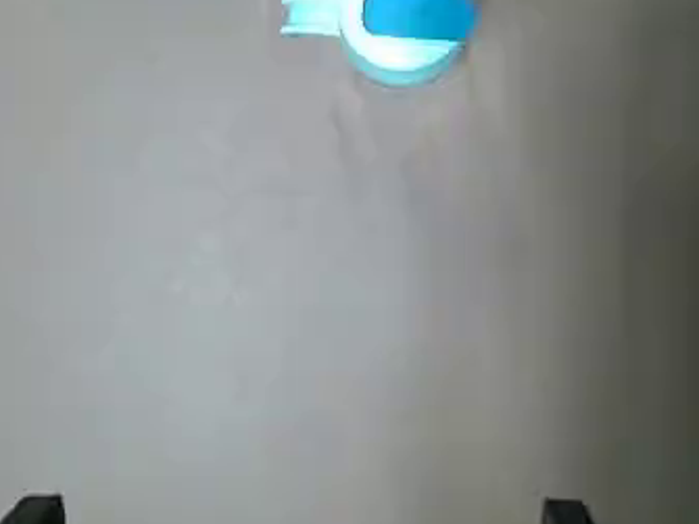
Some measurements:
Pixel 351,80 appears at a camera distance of 58.0 centimetres.
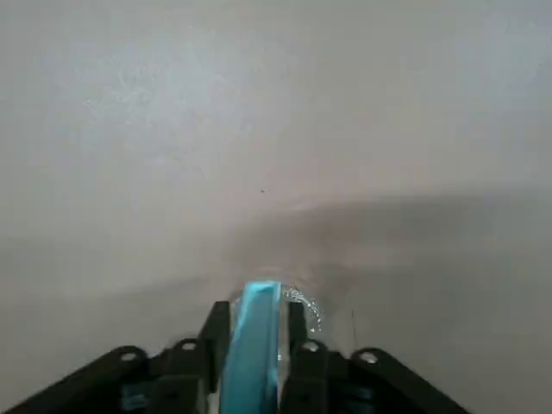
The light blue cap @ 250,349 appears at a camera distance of 12.5 centimetres.
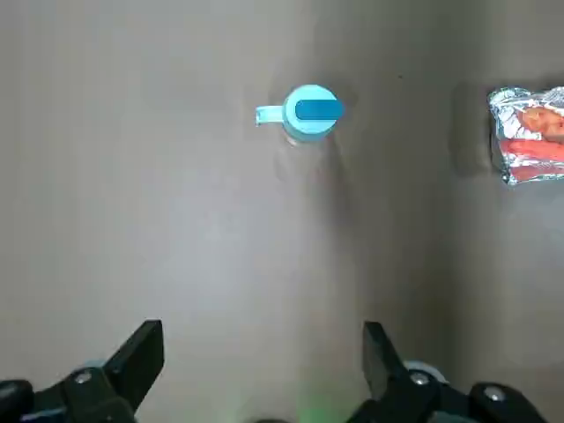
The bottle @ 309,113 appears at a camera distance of 38.5 centimetres.
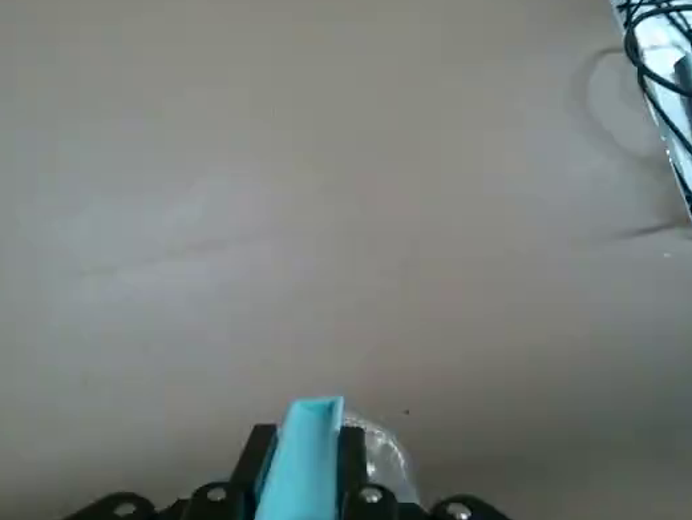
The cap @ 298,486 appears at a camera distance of 13.1 centimetres.
